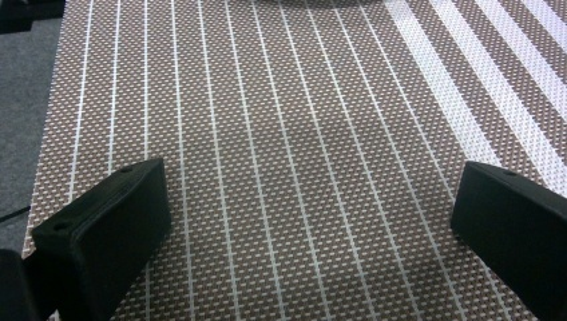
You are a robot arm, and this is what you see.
Question: in the picture how much farther away the spot at pixel <360, 96> is than the spot at pixel <375, 272>
(Unit: mm)
Answer: Around 28 mm deeper.

Question: Estimate the camera's range to the spot at pixel <106, 58>. (Unit: mm)
Answer: 126 mm or so.

Question: checking depth order, the spot at pixel <383, 99> or the spot at pixel <193, 236> nearer the camera?
Answer: That's the spot at pixel <193, 236>.

Question: What distance is there between the spot at pixel <39, 125> and the spot at pixel <193, 236>, in mm?
Answer: Straight line: 934 mm.

Question: Check whether the spot at pixel <39, 125> lies at a greater depth than the spot at pixel <306, 138>. Yes or no?
Answer: Yes

Question: How far is the spot at pixel <375, 272> away from the spot at pixel <106, 58>, in mm?
Answer: Best guess: 138 mm.

